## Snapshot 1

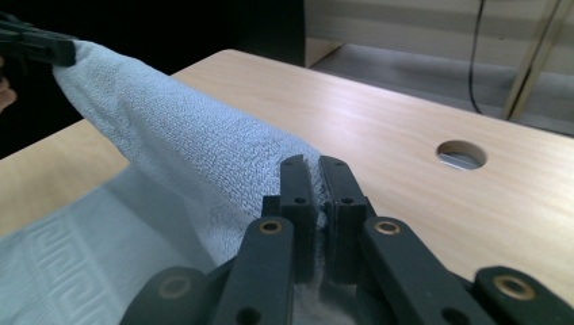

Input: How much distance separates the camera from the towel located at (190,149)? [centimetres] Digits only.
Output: 14.6
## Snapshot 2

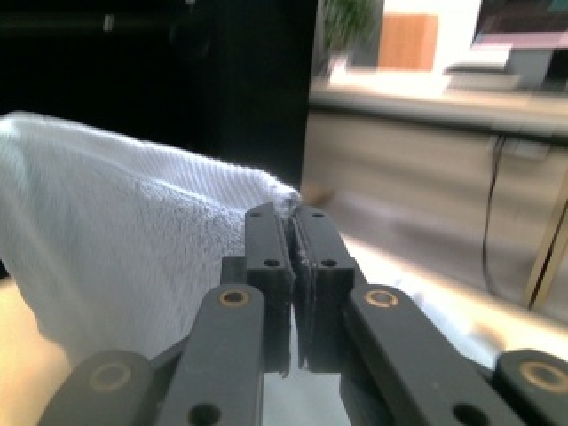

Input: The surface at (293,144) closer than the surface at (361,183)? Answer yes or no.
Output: Yes.
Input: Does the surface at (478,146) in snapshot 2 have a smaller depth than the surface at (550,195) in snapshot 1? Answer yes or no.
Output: No.
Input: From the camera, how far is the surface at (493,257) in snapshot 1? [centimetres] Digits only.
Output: 23.3
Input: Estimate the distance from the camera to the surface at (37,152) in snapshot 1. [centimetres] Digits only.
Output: 46.5
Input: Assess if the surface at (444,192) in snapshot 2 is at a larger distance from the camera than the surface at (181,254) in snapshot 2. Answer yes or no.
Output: Yes.
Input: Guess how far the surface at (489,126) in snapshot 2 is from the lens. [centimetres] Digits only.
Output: 132.7
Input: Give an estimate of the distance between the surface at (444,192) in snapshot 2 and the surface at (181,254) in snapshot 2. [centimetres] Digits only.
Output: 154.2
